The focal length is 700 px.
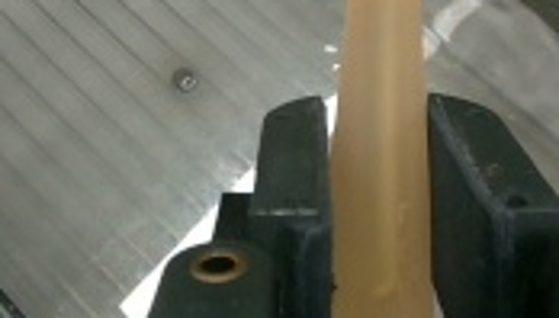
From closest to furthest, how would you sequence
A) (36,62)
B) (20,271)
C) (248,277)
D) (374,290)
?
(248,277), (374,290), (20,271), (36,62)

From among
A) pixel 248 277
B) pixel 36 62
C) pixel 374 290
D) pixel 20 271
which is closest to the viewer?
pixel 248 277

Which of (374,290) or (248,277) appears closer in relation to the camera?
(248,277)

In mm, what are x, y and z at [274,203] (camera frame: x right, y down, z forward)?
(0, 5, 77)

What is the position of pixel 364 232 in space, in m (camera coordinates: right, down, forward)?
(0.011, 0.009, 0.090)

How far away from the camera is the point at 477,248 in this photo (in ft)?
0.250

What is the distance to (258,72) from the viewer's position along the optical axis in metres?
0.228

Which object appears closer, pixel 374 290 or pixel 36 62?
pixel 374 290

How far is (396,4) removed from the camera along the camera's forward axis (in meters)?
0.088

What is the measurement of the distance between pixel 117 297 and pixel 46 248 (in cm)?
2.5

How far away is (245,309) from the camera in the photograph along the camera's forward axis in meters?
0.065

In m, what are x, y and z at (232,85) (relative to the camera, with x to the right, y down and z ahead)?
(-0.015, -0.024, 0.225)

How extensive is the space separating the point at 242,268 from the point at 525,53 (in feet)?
0.554

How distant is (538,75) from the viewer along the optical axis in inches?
8.45

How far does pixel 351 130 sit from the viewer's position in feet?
0.297

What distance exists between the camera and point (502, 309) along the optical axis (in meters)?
0.074

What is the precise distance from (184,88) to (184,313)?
6.47 inches

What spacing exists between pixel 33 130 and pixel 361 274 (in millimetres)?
152

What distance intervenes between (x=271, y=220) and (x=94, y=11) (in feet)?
0.583

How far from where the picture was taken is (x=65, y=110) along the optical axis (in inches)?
8.58

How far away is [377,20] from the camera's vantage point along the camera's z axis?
8.8 cm

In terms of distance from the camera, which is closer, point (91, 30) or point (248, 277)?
point (248, 277)
